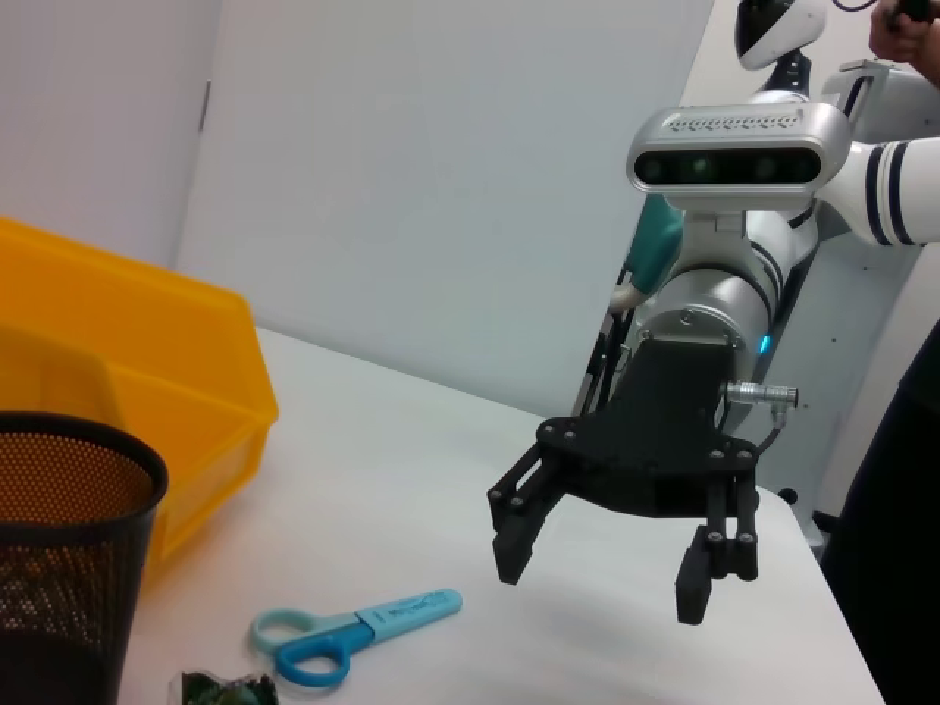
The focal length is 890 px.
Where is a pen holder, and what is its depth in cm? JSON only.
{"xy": [68, 545], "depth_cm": 27.7}
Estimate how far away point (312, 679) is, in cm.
38.7
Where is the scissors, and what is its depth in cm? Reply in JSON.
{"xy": [353, 632], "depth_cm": 42.6}
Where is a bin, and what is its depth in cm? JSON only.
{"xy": [149, 384], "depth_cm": 50.1}
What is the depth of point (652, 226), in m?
1.62
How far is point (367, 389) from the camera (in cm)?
76.2
